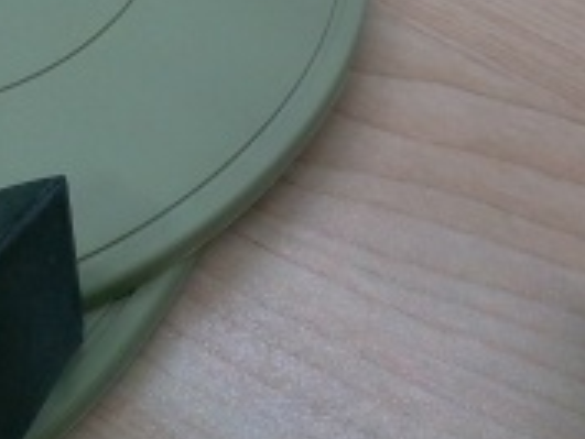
Which is closest to the camera between the spot at (494, 100) and the spot at (100, 374)? -> the spot at (100, 374)
How far does the camera sit from the spot at (338, 169)? -> about 5.0 in
distance from camera to the spot at (137, 24)? -> about 4.6 in
the depth at the spot at (295, 216)? -> about 4.9 in
Quick one: depth of the spot at (150, 391)? -> about 4.4 in
Work out how far the spot at (249, 37) is from the camera's viewpoint. -> about 5.0 in
Length of the straight line joining the spot at (137, 24) and the spot at (100, 374)? -> about 2.2 in
